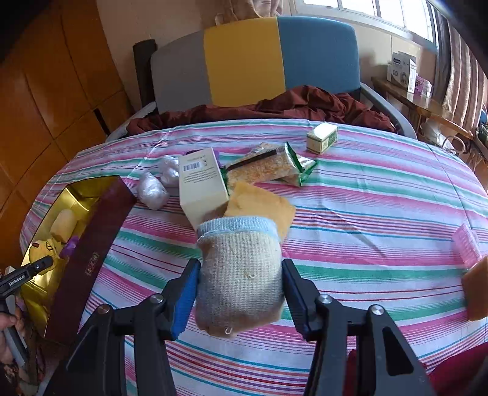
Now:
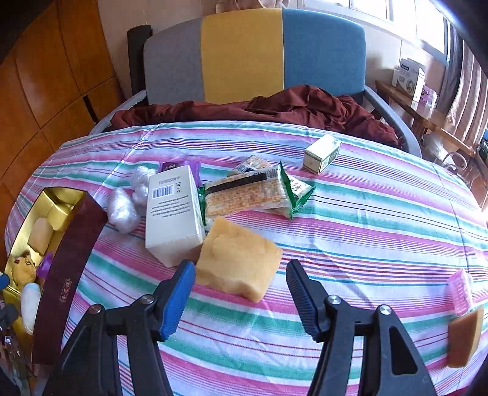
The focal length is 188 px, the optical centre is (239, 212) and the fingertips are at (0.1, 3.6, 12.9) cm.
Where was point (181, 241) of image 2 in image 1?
[212, 197]
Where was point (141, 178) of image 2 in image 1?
[168, 163]
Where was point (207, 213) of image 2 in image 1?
[229, 185]
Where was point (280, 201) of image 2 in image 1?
[289, 168]
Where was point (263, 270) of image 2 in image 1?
[280, 218]
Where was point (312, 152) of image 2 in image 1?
[312, 134]
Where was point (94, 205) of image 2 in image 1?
[123, 188]
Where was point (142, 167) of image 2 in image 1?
[168, 156]
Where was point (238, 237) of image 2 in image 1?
[257, 195]
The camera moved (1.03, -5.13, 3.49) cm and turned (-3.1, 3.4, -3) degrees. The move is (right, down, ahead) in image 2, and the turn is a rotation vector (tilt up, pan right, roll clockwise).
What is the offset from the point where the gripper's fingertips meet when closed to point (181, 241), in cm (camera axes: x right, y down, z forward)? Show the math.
Same point in image 1: (212, 197)
Lens distortion: small
Without the rotation = (212, 197) rotated by (3.1, -3.4, 3) degrees = (201, 185)
Disparity in y = 185 - 241 = -56 px
Pixels from centre = 185 - 212 = -27 px
Depth = (focal length * move down - pixels from centre * move ahead) / disparity = (188 * (-5.13) - (-27) * 3.49) / (-56) = (-964.44 - (-94.23)) / (-56) = -870.21 / (-56) = 15.5 cm
Right of the camera ≈ -5.0 cm
Down from the camera ≈ 2.5 cm
Offset = (right, down, depth) - fingertips = (-5.0, 2.5, 15.5) - (0.1, 3.6, 12.9) = (-5.1, -1.1, 2.6) cm
Is that point where the fingertips would close? no
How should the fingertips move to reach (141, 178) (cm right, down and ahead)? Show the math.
Same point in image 1: (168, 163)
Lens distortion: significant, but it mostly cancels in the depth
Without the rotation = (168, 163) rotated by (3.1, -3.4, 3) degrees = (157, 146)
Disparity in y = 146 - 178 = -32 px
Pixels from centre = 146 - 212 = -66 px
Depth = (focal length * move down - pixels from centre * move ahead) / disparity = (188 * (-5.13) - (-66) * 3.49) / (-32) = (-964.44 - (-230.34)) / (-32) = -734.1 / (-32) = 22.9 cm
Right of the camera ≈ -13.4 cm
Down from the camera ≈ -4.7 cm
Offset = (right, down, depth) - fingertips = (-13.4, -4.7, 22.9) - (0.1, 3.6, 12.9) = (-13.5, -8.3, 10.0) cm
Is that point where the fingertips would close? no
